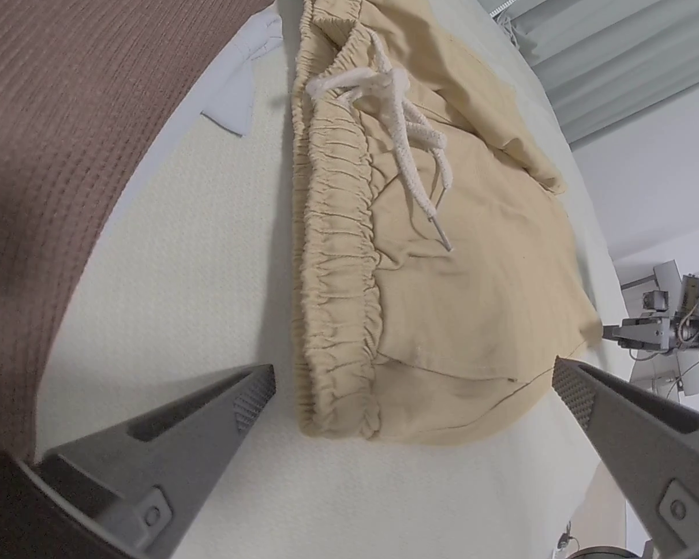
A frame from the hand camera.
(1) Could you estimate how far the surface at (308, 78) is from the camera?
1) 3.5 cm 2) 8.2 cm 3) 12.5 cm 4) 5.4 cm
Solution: 3
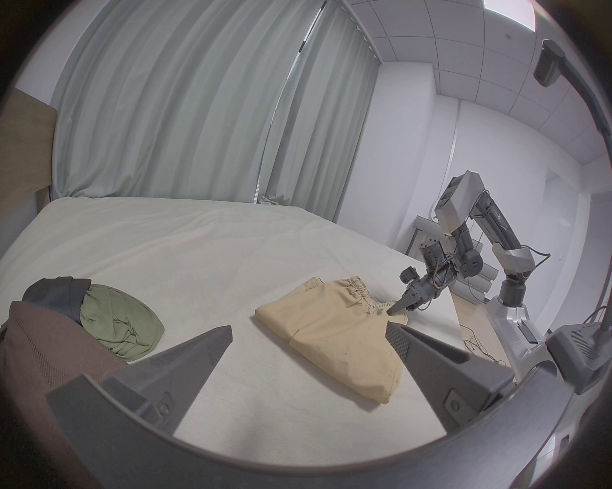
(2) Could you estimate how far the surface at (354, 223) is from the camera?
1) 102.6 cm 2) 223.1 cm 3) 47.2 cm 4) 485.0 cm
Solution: 2
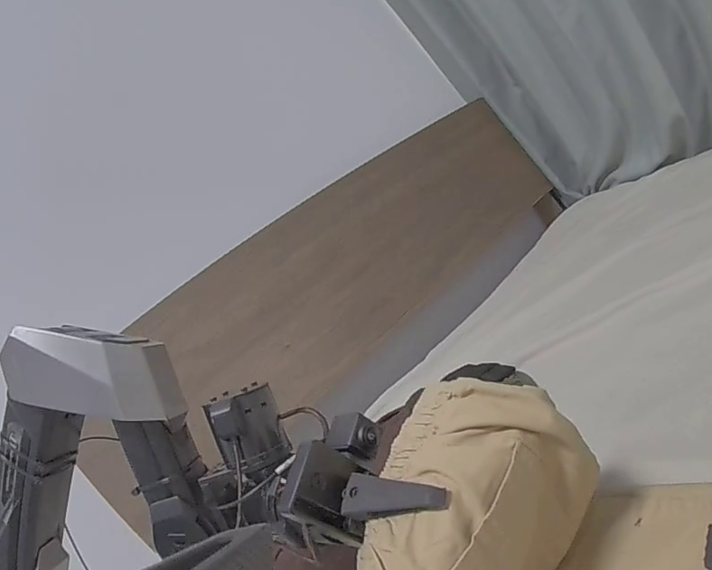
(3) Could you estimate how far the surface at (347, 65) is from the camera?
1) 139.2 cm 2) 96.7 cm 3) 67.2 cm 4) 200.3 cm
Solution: 1
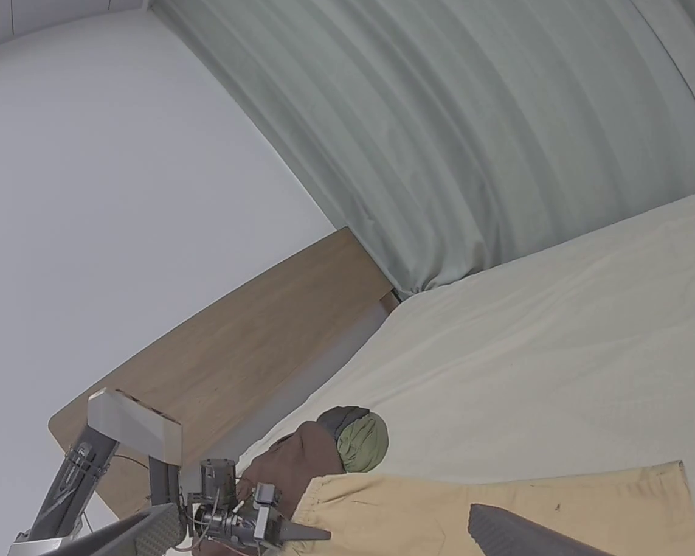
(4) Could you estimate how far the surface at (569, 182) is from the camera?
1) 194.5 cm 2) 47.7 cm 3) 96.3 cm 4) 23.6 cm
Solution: 3
